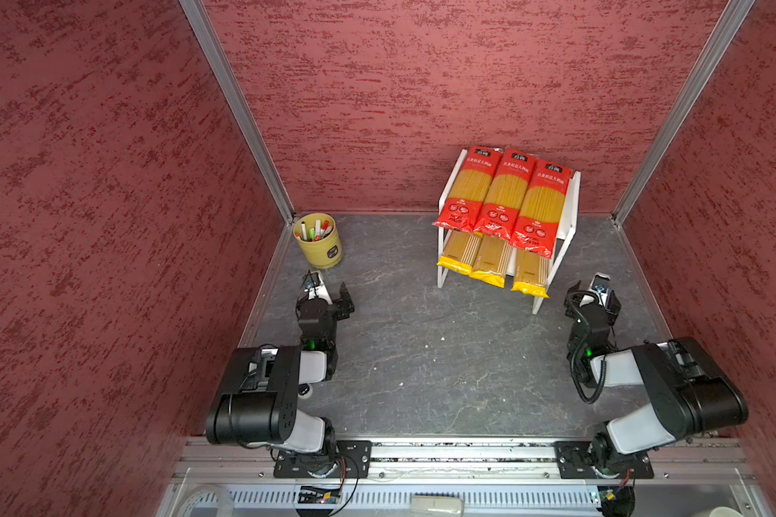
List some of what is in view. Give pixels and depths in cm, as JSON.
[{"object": "yellow pen holder cup", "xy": [318, 239], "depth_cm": 95.3}]
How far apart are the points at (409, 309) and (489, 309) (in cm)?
22.9
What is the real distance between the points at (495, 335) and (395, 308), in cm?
29.0
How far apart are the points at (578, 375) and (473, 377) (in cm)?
26.5
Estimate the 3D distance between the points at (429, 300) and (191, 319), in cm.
58.0
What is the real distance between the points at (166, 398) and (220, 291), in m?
0.267
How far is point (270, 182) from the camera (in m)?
1.126
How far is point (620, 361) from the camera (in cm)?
61.1
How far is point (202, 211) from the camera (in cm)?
81.6
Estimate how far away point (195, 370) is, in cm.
79.9
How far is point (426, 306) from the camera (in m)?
1.001
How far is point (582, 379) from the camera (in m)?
0.710
